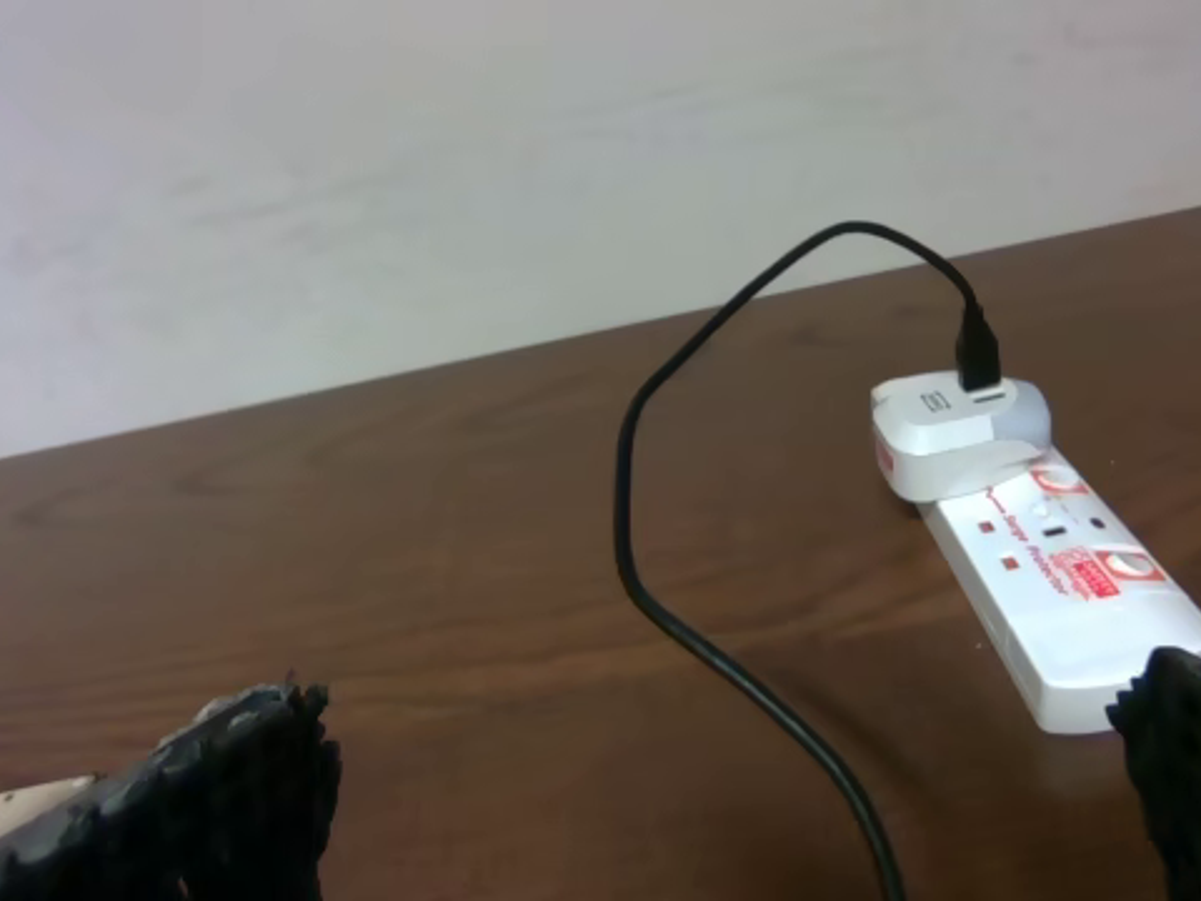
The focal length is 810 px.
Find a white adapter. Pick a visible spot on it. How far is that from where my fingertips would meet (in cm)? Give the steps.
Where the fingertips would meet: pixel (698, 745), depth ≈ 9.5 cm
White adapter: pixel (962, 439), depth ≈ 32.4 cm
Ahead = object depth − fingertip depth = 32.4 − 9.5 = 22.9 cm
Right of the fingertips ≈ 10.5 cm
Down from the fingertips ≈ -3.8 cm
Straight-line distance = √(ahead² + right² + down²) = √(22.9² + 10.5² + (-3.8)²) = 25.5 cm
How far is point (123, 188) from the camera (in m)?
0.531
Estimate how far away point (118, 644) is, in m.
0.402
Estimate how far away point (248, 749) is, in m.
0.080
